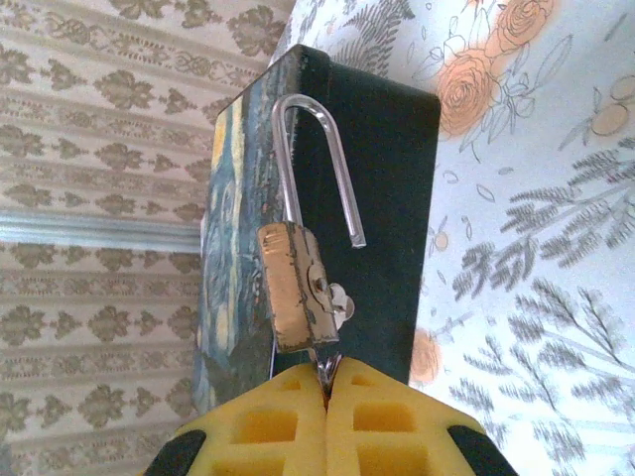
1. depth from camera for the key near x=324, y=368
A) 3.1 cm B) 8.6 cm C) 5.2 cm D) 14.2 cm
B
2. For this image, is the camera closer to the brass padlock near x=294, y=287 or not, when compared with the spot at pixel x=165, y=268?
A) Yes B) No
A
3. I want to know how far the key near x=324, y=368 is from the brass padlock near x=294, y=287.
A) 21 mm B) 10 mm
A
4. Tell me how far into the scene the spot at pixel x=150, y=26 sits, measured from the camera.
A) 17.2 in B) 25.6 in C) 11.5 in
A
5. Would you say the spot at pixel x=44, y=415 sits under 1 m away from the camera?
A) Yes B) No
A
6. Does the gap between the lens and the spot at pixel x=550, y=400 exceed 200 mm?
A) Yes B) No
B
